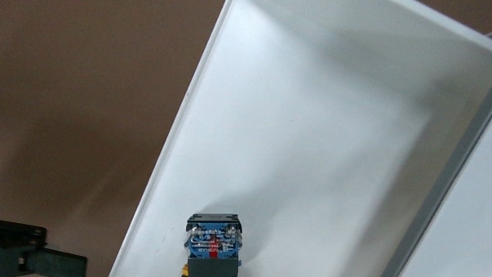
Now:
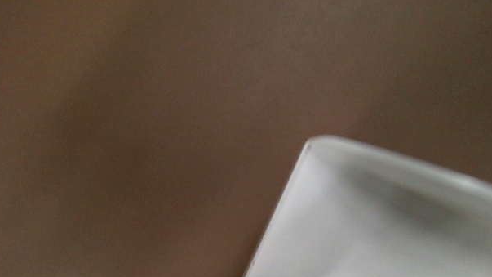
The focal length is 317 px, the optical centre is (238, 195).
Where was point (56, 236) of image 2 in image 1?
[35, 135]
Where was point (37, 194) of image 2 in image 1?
[15, 92]
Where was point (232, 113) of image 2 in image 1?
[203, 14]
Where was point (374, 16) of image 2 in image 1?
out of view
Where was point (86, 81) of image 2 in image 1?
out of view
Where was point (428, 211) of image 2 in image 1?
[359, 59]
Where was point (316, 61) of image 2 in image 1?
out of view
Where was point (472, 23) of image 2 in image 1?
out of view
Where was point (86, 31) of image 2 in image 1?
out of view
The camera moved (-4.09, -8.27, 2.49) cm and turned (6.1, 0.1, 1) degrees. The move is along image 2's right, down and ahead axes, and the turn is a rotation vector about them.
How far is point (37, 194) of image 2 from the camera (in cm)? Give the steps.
Same point in image 1: (15, 92)
Lens distortion: small
Without the rotation = (15, 92) rotated by (-6.1, -0.1, -1) degrees = (19, 132)
Disparity in y = 132 − 194 = -62 px
Pixels from centre = 132 − 195 = -63 px
Depth = (focal length × move down − pixels from centre × move ahead) ÷ disparity = (317 × (-8.27) − (-63) × 2.49) ÷ (-62) = (-2621.59 − (-156.87)) ÷ (-62) = -2464.72 ÷ (-62) = 39.8 cm
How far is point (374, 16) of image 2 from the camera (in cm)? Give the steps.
Same point in image 1: out of view, so can't triangulate
Depth by eye ≈ 38.4 cm
